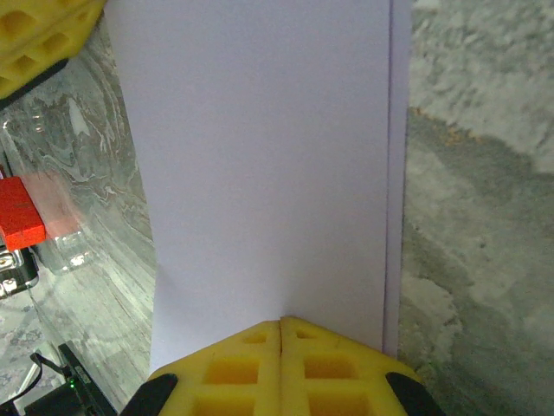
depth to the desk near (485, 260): 5.2 centimeters
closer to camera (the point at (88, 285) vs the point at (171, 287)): The point at (171, 287)
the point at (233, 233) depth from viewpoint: 9.8 centimeters
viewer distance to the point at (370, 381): 6.1 centimeters
